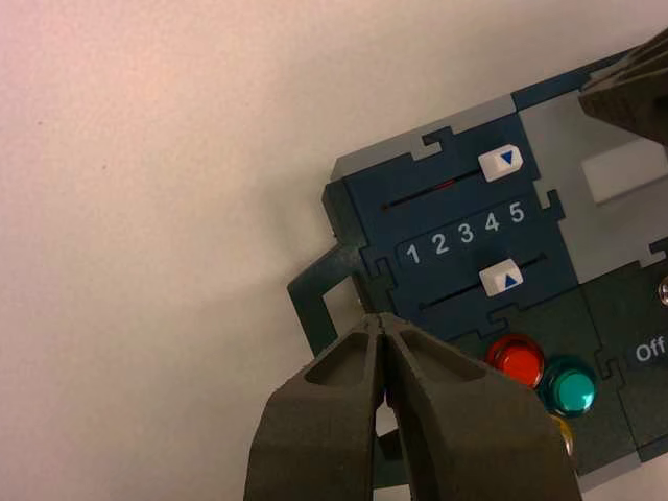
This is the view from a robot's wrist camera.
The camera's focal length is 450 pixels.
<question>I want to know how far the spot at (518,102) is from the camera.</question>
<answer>approximately 23.5 centimeters</answer>
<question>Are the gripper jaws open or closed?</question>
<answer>Closed or nearly closed</answer>
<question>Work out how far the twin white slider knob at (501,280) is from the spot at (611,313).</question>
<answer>approximately 7.4 centimeters</answer>
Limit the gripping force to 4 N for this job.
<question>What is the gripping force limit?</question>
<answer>The gripping force limit is 4 N.</answer>
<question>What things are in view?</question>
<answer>A dark board with two white slider knobs, red, green and yellow round buttons, printed labels, gripper fingers and a pale surface are in view.</answer>
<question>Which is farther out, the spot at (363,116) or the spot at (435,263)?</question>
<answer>the spot at (363,116)</answer>
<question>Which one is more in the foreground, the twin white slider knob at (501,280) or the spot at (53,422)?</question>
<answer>the twin white slider knob at (501,280)</answer>
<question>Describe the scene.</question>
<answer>A dark task board with sliders, printed labels and coloured round buttons sits on a pale surface. Dark gripper fingers reach in from the bottom edge, and another dark object pokes in at the upper right.</answer>
